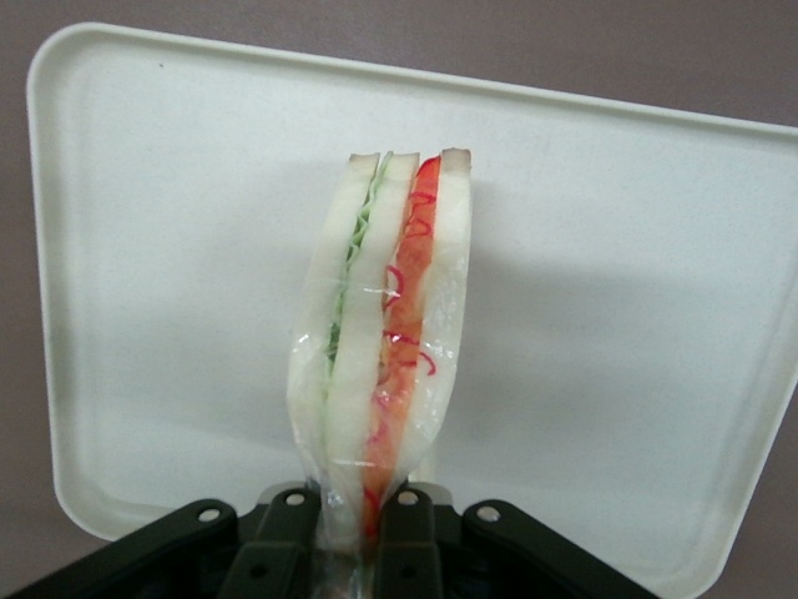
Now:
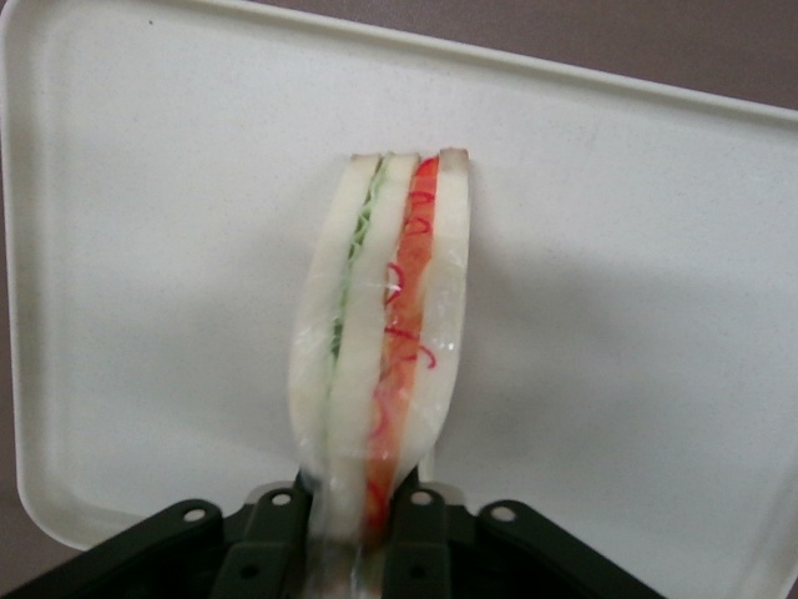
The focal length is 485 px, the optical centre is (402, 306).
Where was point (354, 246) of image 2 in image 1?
[353, 248]
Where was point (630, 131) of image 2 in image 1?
[578, 137]
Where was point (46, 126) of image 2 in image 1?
[70, 160]
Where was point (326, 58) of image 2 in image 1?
[316, 88]
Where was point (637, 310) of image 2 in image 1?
[596, 289]
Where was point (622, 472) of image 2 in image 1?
[595, 431]
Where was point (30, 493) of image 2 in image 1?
[66, 492]
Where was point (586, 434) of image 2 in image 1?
[561, 401]
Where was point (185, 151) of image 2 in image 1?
[195, 175]
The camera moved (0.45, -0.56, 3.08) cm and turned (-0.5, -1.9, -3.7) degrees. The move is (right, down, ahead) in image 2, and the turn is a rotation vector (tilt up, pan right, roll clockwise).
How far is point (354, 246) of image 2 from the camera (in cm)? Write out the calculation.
Same point in image 1: (353, 248)
Lens distortion: small
Corrected for the turn = (353, 248) rotated by (0.5, 1.9, 3.7) degrees = (373, 241)
Disparity in x = 373 - 354 = 19 px
Pixels from centre = 373 - 402 = -29 px
Depth = (focal length × move right - pixels from centre × move ahead) / disparity = (485 × 0.45 - (-29) × 3.08) / 19 = (218.25 - (-89.32)) / 19 = 307.57 / 19 = 16.2 cm
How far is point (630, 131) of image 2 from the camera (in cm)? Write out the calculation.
Same point in image 1: (578, 137)
Lens distortion: small
Corrected for the turn = (578, 137) rotated by (0.5, 1.9, 3.7) degrees = (608, 142)
Disparity in x = 608 - 630 = -22 px
Pixels from centre = 608 - 402 = 206 px
Depth = (focal length × move right - pixels from centre × move ahead) / disparity = (485 × 0.45 - 206 × 3.08) / (-22) = (218.25 - 634.48) / (-22) = -416.23 / (-22) = 18.9 cm
